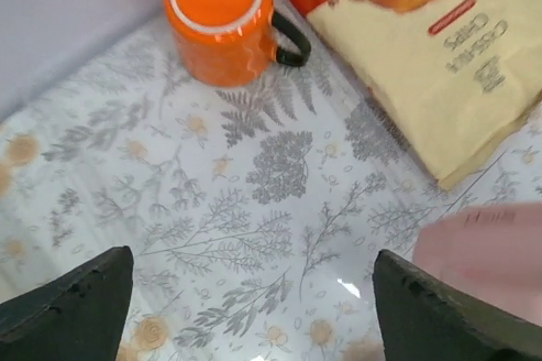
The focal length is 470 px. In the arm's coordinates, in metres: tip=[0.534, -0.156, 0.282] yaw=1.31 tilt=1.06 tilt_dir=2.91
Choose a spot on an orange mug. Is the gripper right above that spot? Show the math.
Orange mug: at (223, 17)
Going straight down, the gripper lands at: (266, 275)
Error right in the image ≈ -0.030 m
Error up in the image ≈ 0.185 m
Image right, in the arm's axes = (cos(yaw), sin(yaw)) = (cos(1.31), sin(1.31)) = (0.258, 0.966)
Image up, in the arm's axes = (-sin(yaw), cos(yaw)) = (-0.966, 0.258)
Move = error right × image right + error up × image up = -0.030 × (0.258, 0.966) + 0.185 × (-0.966, 0.258) = (-0.186, 0.019) m
Goal = tip + move = (0.534, -0.156) + (-0.186, 0.019) = (0.348, -0.137) m
Length of the move = √((-0.186)² + 0.019²) = 0.187 m
Lined up (within 0.02 m)? 0.187 ≥ 0.02, so no
